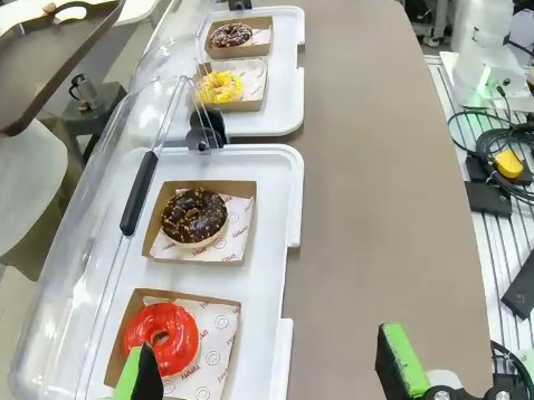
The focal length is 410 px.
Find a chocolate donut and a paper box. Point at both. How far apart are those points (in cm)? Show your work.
Chocolate donut: pixel (194, 213), depth ≈ 54.8 cm
Paper box: pixel (229, 247), depth ≈ 53.5 cm
Offset across the image ≈ 6.5 cm
Depth offset = 54.8 - 53.5 = 1.3 cm
Distance = √(offset across the image² + depth offset²) = √(6.5² + 1.3²) = 6.6 cm
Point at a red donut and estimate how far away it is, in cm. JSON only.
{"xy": [158, 322], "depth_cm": 45.8}
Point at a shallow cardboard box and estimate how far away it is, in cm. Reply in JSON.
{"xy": [237, 188], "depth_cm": 57.3}
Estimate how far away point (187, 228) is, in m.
0.543
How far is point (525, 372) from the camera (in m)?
0.512
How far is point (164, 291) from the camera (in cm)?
48.9
